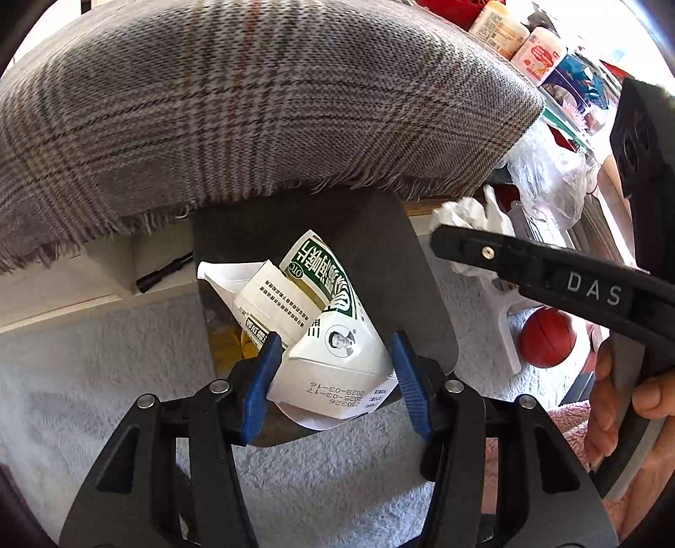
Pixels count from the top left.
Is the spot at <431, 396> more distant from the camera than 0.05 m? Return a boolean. True
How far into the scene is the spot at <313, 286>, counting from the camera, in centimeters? That's 12.8 cm.
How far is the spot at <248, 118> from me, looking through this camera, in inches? Depth: 4.6 in.
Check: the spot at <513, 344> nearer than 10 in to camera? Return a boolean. False
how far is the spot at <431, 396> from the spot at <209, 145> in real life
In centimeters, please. About 16.0 cm.
